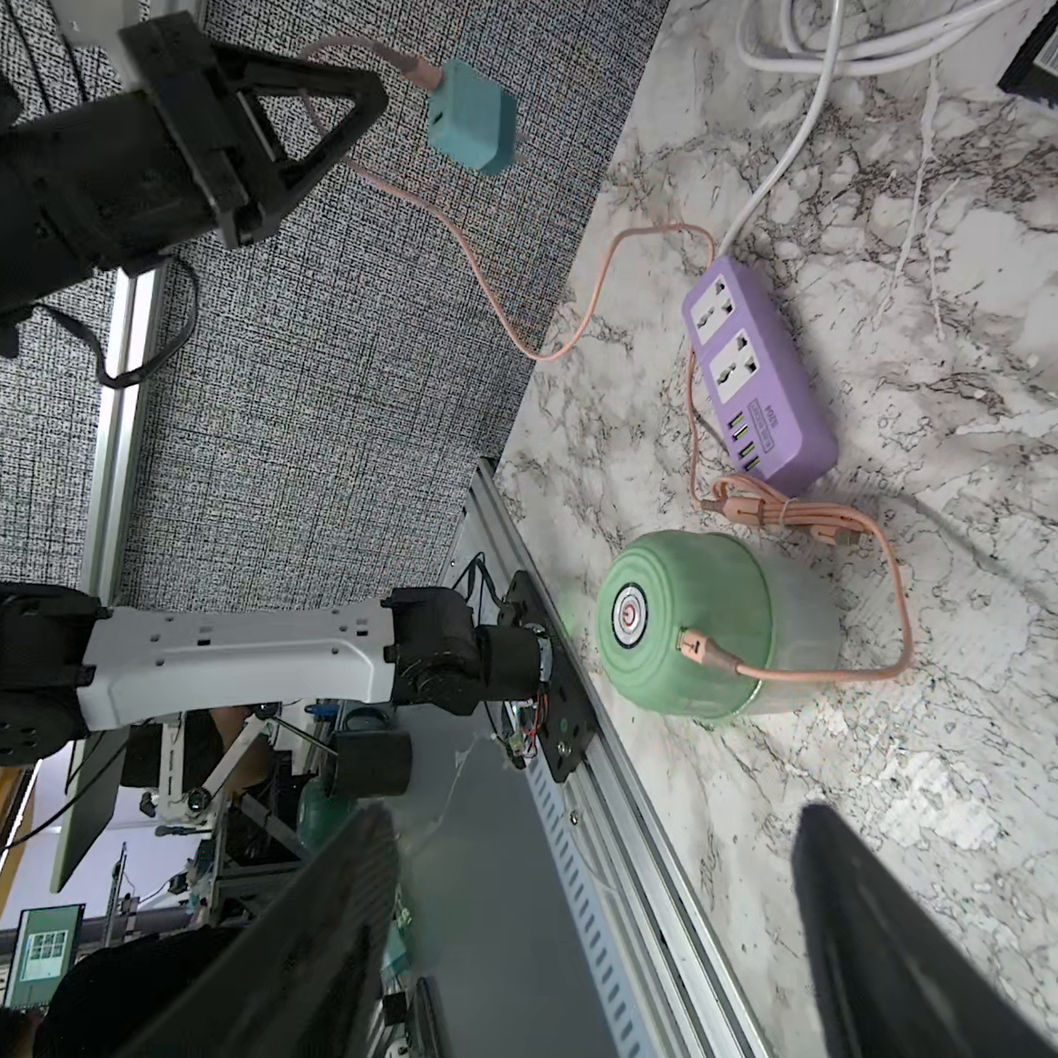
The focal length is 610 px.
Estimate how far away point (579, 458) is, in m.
0.602
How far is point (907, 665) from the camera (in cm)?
28.5
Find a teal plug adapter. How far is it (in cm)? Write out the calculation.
Location: (468, 103)
Endpoints: (451, 157), (496, 83)
Span in pixels = √((496 − 451)² + (157 − 83)²) = 87 px
Actual span ≈ 4.5 cm
Distance = focal length × actual span / span in pixels = 610 × 4.5 / 87 = 31.6 cm
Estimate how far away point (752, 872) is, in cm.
34.9
